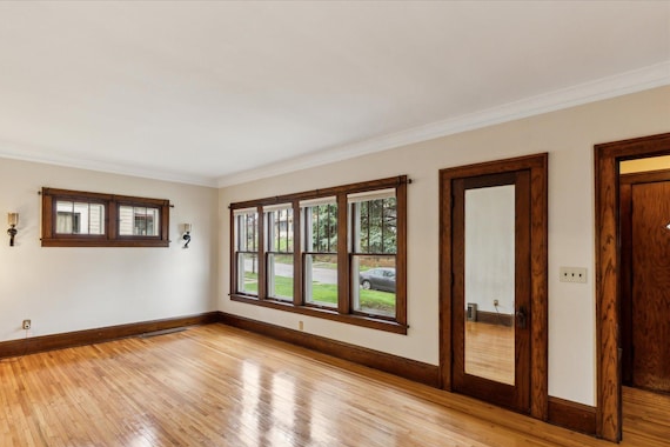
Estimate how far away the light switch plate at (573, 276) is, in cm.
301.4
